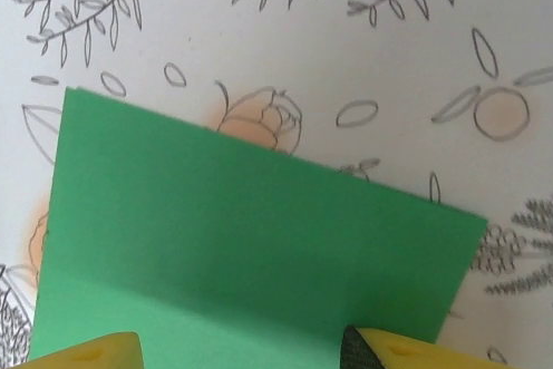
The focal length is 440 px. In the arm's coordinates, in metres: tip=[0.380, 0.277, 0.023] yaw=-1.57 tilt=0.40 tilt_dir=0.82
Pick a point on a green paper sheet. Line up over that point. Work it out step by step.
Green paper sheet: pixel (222, 248)
Going straight down, the gripper lands at: (255, 329)
Offset right in the image ≈ -0.007 m
Offset up in the image ≈ 0.019 m
Image right, in the arm's axes = (cos(yaw), sin(yaw)) = (cos(-1.57), sin(-1.57)) = (0.001, -1.000)
Image up, in the arm's axes = (-sin(yaw), cos(yaw)) = (1.000, 0.001)
Move = offset right · image right + offset up · image up = -0.007 · (0.001, -1.000) + 0.019 · (1.000, 0.001) = (0.019, 0.007) m
Target = tip + move = (0.380, 0.277) + (0.019, 0.007) = (0.399, 0.284) m
Length of the move = √(0.019² + 0.007²) = 0.02025 m
Lined up before moving (within 0.02 m)? 0.02025 ≥ 0.02, so no
